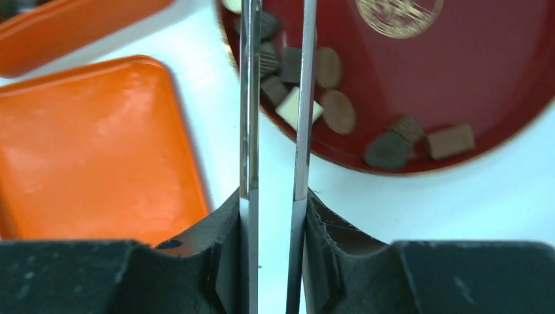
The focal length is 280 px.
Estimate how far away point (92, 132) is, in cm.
24.7
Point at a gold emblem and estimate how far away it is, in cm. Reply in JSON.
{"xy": [399, 19], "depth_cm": 23.5}
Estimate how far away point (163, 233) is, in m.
0.260
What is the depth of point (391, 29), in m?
0.236
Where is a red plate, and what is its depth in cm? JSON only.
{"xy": [449, 65], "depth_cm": 24.1}
